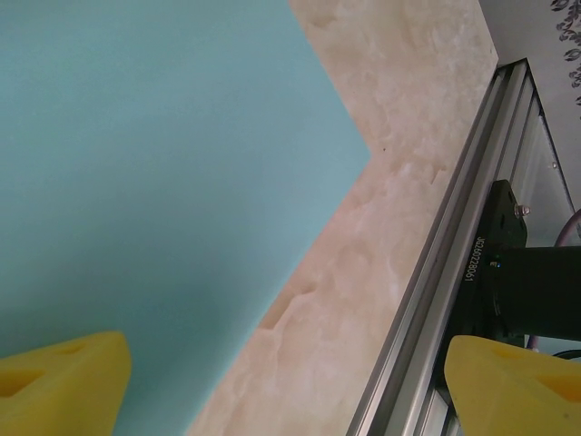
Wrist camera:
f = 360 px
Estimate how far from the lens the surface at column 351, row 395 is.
around 165 mm
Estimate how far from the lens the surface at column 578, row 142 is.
around 468 mm
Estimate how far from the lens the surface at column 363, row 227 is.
around 182 mm
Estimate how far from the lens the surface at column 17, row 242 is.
around 87 mm
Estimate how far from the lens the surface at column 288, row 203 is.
around 149 mm
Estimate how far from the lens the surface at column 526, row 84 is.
around 432 mm
